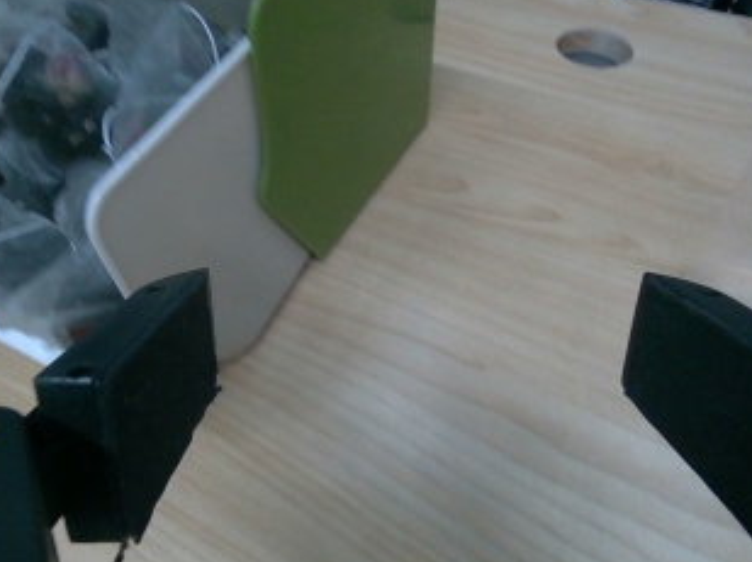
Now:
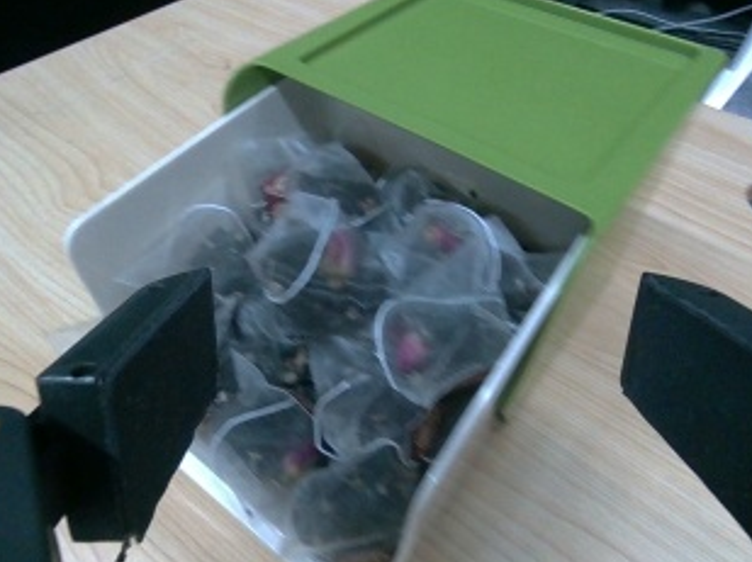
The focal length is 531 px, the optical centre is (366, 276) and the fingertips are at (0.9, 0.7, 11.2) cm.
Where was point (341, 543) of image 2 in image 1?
[76, 312]
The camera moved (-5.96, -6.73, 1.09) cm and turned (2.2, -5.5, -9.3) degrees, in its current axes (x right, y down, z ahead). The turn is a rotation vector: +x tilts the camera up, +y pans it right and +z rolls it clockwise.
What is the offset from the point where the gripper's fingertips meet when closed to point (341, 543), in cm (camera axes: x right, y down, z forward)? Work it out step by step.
In image 1: (76, 312)
Lens distortion: small
Corrected for the turn = (76, 312) rotated by (-2.2, 5.5, 9.3) degrees = (135, 289)
Shift in y = 289 - 543 = -254 px
Pixels from centre = 289 - 276 = 13 px
Depth = (focal length × move down - pixels from centre × move ahead) / shift = (531 × (-6.73) - 13 × 1.09) / (-254) = (-3573.63 - 14.17) / (-254) = -3587.8 / (-254) = 14.1 cm
Right of the camera = (x - centre x) × depth / focal length = (341 - 366) × 14.1 / 531 = -0.7 cm
Down from the camera = (y - centre y) × depth / focal length = (543 - 276) × 14.1 / 531 = 7.1 cm
From the fingertips = (right, down, depth) - fingertips = (-0.7, 7.1, 14.1) - (0.9, 0.7, 11.2) = (-1.6, 6.4, 2.9) cm
Would closing now pinch that exact spot? no
